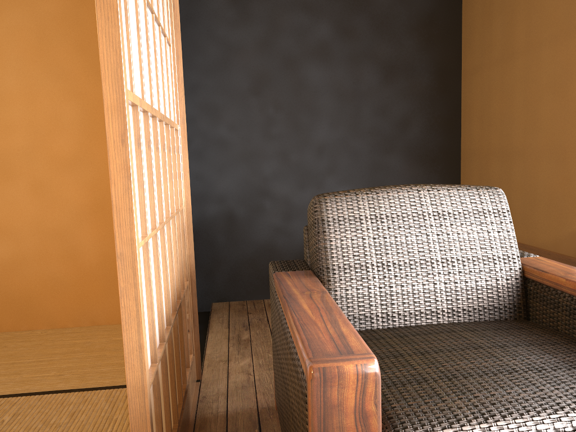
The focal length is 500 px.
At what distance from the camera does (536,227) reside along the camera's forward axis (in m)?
2.42

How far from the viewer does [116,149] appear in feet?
3.00

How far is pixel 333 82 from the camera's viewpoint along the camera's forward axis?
9.93 feet

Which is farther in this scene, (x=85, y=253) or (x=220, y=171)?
(x=220, y=171)

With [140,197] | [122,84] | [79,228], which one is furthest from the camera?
[79,228]

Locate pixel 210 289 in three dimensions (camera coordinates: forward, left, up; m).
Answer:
(3.10, 0.48, -0.40)

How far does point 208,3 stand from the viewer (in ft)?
9.49

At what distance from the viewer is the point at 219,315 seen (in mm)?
2844

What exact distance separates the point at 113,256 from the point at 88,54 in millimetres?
1062

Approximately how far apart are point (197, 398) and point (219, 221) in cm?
138

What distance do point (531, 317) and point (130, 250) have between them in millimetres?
1169

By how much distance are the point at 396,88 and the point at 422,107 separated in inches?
8.2

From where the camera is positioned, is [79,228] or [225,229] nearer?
[79,228]

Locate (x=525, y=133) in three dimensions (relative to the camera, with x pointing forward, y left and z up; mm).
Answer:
(2464, -1174, 459)

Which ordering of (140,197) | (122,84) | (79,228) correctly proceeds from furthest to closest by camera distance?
(79,228)
(140,197)
(122,84)

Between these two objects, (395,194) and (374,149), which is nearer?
(395,194)

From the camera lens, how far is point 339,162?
3.09 m

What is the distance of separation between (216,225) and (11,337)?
4.10ft

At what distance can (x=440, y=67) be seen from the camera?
3087 millimetres

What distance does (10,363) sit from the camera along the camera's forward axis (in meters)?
2.26

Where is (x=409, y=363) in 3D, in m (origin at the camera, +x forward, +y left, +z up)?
(1.10, -0.27, -0.30)

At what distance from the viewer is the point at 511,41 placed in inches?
100

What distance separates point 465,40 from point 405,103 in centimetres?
51
